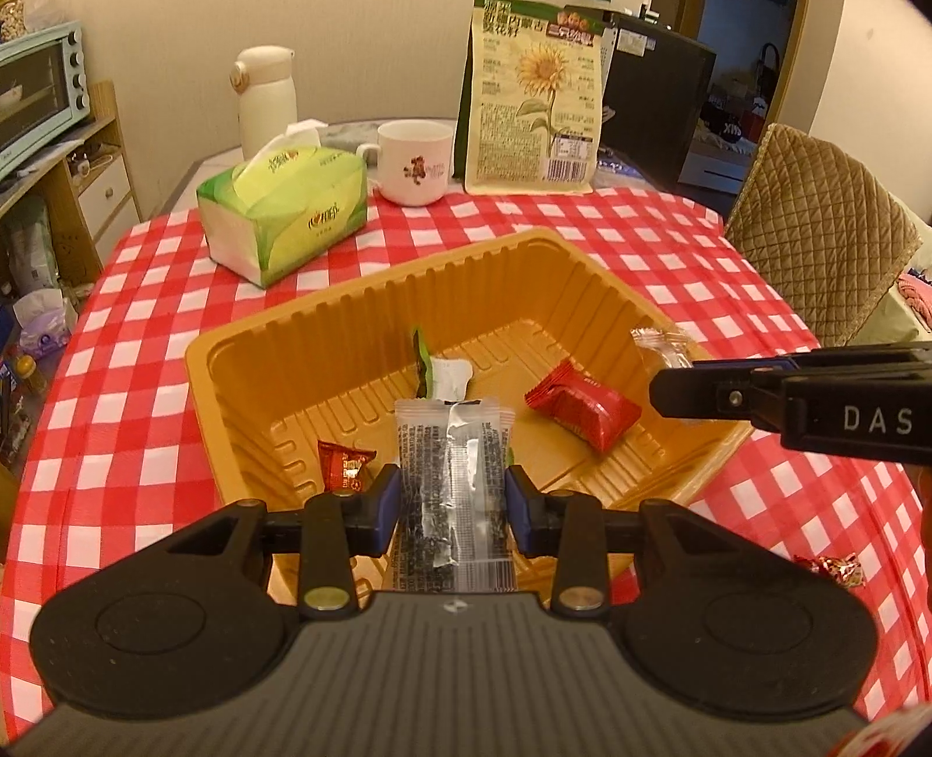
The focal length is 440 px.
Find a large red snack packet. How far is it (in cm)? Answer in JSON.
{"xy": [582, 407], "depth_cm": 25.5}
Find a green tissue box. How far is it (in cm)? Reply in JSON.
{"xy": [285, 209], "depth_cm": 31.8}
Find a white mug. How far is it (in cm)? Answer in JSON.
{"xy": [417, 161], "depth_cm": 41.6}
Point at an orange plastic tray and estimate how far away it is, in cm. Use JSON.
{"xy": [326, 326], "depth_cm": 25.1}
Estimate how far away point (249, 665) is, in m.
0.042
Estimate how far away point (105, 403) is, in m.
0.247
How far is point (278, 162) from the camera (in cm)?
32.2
